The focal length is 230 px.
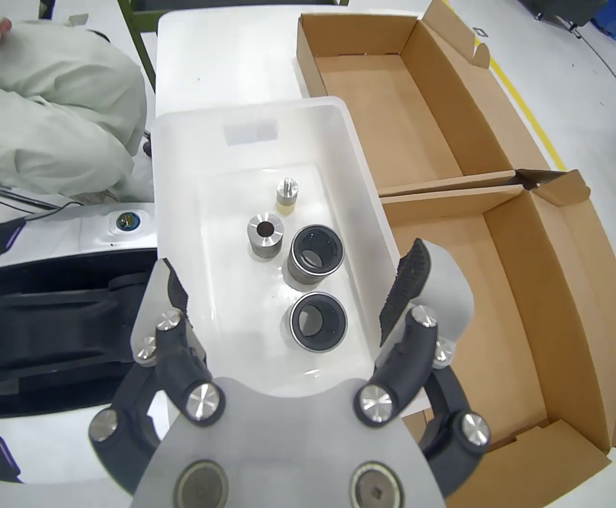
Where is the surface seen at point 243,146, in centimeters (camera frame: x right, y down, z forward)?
(-7.2, -11.8, 27.6)

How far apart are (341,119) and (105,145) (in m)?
0.470

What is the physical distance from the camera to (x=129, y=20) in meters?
0.591

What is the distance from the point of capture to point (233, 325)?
260 mm

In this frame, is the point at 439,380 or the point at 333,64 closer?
the point at 439,380

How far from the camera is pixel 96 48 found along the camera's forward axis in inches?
17.05

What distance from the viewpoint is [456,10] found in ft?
5.527

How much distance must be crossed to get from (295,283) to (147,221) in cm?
44.1

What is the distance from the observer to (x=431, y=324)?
7.6 centimetres

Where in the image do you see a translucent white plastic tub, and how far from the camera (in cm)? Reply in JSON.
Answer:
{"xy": [249, 113], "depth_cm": 23.4}

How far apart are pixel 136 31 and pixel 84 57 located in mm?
324

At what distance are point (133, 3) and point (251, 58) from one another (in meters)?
0.612

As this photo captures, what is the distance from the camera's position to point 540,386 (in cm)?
26.7

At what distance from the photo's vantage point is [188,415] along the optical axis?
0.173ft

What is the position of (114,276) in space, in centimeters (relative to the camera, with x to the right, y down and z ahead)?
(-48.3, 8.3, 57.0)

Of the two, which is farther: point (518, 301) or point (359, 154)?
point (518, 301)

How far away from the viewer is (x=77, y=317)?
1.631 feet

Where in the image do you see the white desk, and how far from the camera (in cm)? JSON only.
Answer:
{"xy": [216, 53], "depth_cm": 38.3}

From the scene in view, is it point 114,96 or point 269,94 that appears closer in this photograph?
point 269,94
